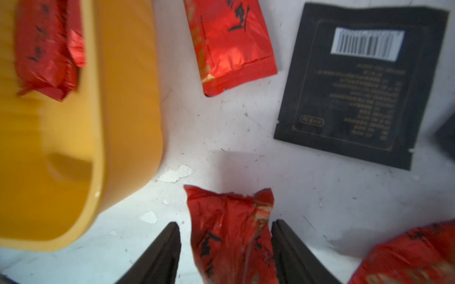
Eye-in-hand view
Work out where to send the fingers, relative to themselves, to reach the red sachet seen at (231, 39).
Right: 3 millimetres, then up: 96 millimetres, then forward: 63 millimetres
Is the yellow tub seen at (81, 148) left or right of the gripper, and by how much?
Left: 143 millimetres
As seen by the hand camera, should the hand move up or down to line up on the barcode label seen at (372, 43)?
Up
Relative to my fingertips, how far to the side is the barcode label seen at (372, 43)?
Right: 90 millimetres
What's the remaining forward stroke to the barcode label seen at (372, 43)?
50 millimetres
